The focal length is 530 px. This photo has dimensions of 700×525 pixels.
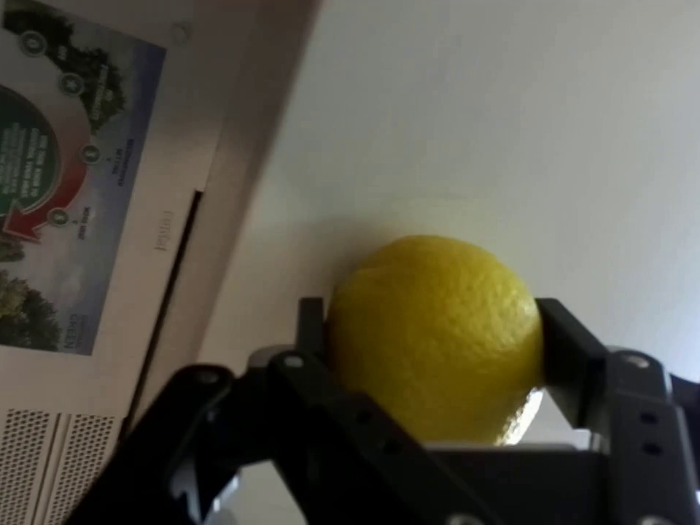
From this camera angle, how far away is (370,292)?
0.465 feet

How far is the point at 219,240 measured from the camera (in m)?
0.18

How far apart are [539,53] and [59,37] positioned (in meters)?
0.23

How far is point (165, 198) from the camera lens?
12.63 inches

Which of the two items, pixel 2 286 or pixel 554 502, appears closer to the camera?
pixel 554 502

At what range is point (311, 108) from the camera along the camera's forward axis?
152 millimetres

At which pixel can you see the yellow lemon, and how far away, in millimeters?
(436, 292), 137 millimeters

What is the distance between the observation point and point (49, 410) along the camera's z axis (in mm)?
362

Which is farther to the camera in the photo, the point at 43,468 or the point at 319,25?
the point at 43,468

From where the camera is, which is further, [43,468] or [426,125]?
[43,468]

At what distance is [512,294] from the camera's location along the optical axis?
0.14m

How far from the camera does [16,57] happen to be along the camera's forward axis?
26.5 centimetres

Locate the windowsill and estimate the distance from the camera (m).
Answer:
(523, 109), 0.175 m

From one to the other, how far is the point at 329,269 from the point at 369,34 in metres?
0.07

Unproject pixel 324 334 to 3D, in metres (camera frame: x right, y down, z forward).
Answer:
(-0.007, 0.020, 0.148)

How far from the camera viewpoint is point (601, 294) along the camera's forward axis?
8.92 inches

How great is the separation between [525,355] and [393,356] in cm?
3.5

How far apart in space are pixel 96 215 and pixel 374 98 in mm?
222

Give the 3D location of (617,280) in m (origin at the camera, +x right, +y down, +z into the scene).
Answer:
(0.111, 0.007, 0.226)
